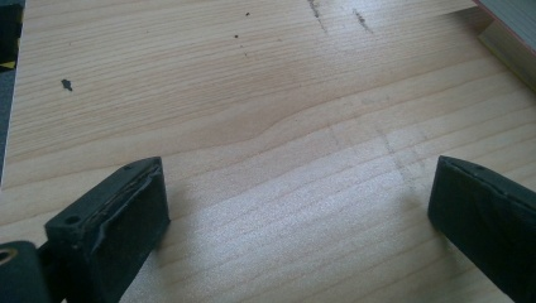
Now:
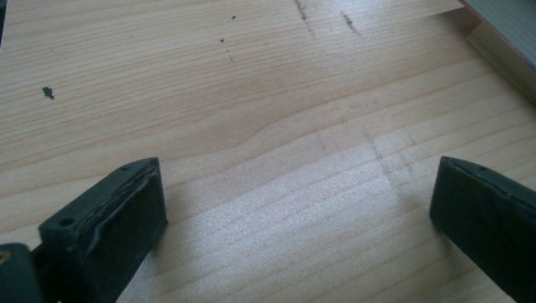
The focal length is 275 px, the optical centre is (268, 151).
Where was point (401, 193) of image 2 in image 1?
[413, 187]
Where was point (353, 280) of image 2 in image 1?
[366, 271]
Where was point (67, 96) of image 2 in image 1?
[85, 88]
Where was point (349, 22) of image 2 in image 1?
[361, 19]
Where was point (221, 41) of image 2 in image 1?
[235, 36]
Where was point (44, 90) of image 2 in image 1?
[63, 82]
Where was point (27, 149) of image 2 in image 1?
[46, 139]
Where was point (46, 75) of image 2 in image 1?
[64, 67]
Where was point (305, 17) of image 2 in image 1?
[318, 14]
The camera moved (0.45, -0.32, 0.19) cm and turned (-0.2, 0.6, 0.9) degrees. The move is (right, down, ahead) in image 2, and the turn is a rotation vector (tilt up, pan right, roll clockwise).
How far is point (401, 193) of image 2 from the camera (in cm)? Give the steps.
Same point in image 1: (413, 187)
Lens distortion: small
Without the rotation = (413, 187) rotated by (0.2, -0.6, -0.9) degrees = (410, 184)
Disparity in x = 410 - 401 = 9 px, too small to triangulate
Depth ≈ 10.0 cm
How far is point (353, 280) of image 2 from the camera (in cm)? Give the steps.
Same point in image 1: (366, 271)
Lens distortion: small
Without the rotation = (366, 271) rotated by (0.2, -0.6, -0.9) degrees = (364, 268)
Disparity in y = 268 - 280 = -12 px
Pixels from centre = 268 - 151 = 117 px
Depth = (focal length * move down - pixels from centre * move ahead) / disparity = (275 * (-0.32) - 117 * 0.19) / (-12) = (-88 - 22.23) / (-12) = -110.23 / (-12) = 9.2 cm
